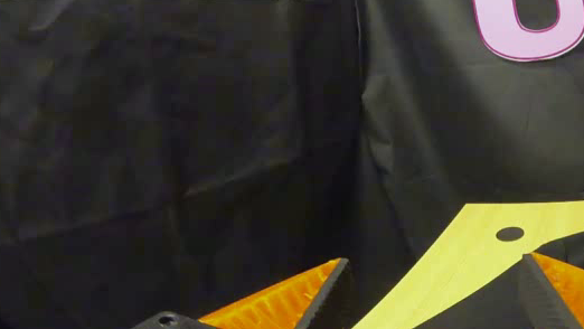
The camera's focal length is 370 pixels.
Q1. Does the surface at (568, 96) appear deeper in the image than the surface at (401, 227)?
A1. No.

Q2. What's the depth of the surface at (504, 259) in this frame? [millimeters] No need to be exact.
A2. 466 mm.

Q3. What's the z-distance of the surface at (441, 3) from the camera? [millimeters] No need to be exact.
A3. 725 mm.

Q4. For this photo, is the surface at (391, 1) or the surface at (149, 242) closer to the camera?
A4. The surface at (149, 242).

